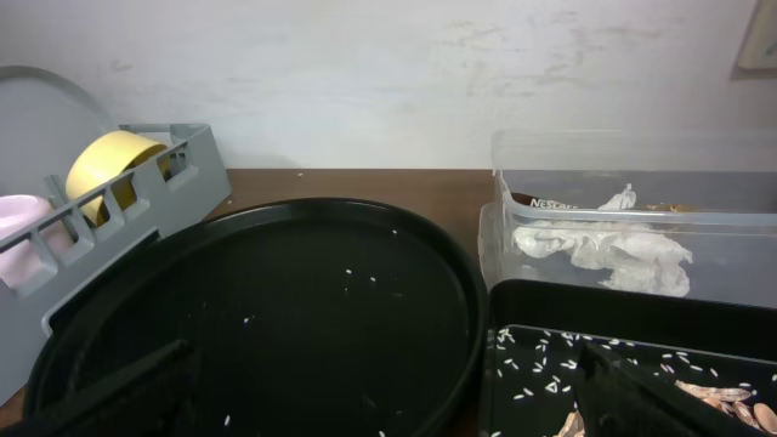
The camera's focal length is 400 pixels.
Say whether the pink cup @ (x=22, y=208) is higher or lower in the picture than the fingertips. In the picture, the pink cup @ (x=22, y=208) appears higher than the fingertips.
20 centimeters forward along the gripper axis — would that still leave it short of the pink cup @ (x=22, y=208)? yes
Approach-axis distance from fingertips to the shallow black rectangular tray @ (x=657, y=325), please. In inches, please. 6.4 inches in the pointing direction.
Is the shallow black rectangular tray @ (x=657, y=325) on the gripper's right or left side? Pretty sure it's right.
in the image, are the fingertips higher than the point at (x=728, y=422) Yes.
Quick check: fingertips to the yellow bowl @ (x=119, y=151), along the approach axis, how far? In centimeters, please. That'd be 33.9 centimeters.
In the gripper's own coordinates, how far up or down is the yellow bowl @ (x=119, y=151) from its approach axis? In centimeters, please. Move 3.8 centimeters down.
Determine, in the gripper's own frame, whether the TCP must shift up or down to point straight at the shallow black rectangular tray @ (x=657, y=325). The gripper should go down.
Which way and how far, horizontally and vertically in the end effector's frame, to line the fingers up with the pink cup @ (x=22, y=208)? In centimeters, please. Move 31.8 centimeters to the left and 6.3 centimeters down.
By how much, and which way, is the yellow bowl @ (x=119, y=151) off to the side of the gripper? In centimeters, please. That's 28.8 centimeters to the left.
